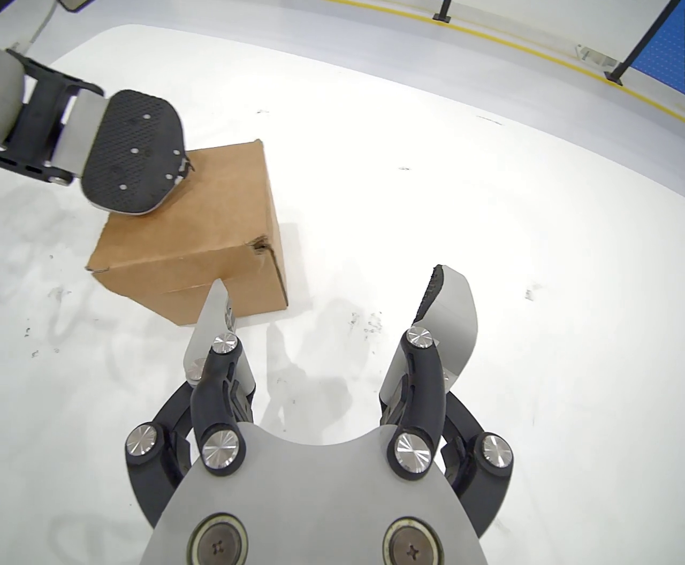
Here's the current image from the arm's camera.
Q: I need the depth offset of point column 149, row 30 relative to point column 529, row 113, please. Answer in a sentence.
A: I'd say -1082 millimetres.
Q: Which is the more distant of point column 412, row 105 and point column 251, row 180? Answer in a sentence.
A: Point column 412, row 105 is further away.
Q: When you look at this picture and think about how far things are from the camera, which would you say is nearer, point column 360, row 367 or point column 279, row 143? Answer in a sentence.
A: Point column 360, row 367 is closest.
